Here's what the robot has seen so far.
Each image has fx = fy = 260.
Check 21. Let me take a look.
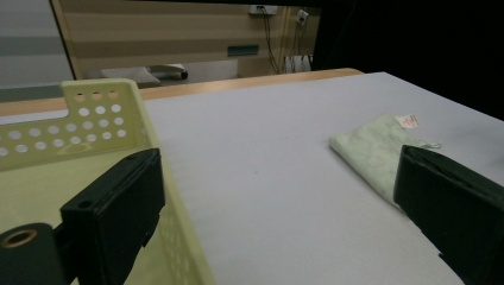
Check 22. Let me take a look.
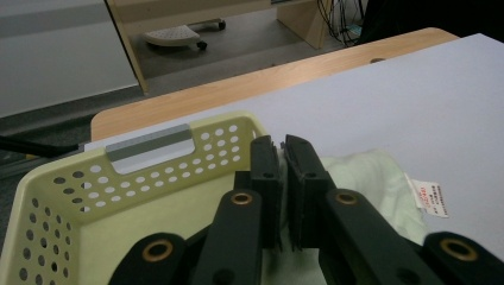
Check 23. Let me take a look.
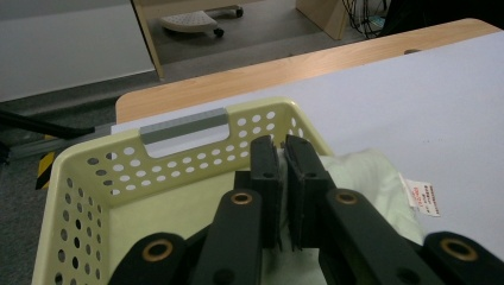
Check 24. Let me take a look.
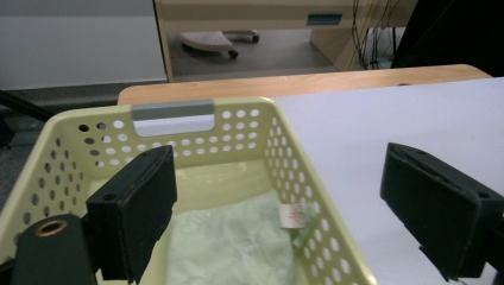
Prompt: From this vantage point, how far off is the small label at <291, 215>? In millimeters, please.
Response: 222

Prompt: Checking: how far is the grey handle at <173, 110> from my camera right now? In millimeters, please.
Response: 253

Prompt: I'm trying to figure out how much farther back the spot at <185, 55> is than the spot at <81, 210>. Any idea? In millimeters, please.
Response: 1526

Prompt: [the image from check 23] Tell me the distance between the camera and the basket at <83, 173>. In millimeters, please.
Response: 222

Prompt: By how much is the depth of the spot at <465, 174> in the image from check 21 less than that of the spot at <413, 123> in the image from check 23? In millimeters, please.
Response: 275

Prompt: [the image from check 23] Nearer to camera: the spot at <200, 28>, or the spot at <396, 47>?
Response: spot at <396, 47>

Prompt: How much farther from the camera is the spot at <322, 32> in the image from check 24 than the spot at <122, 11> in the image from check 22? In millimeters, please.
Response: 757

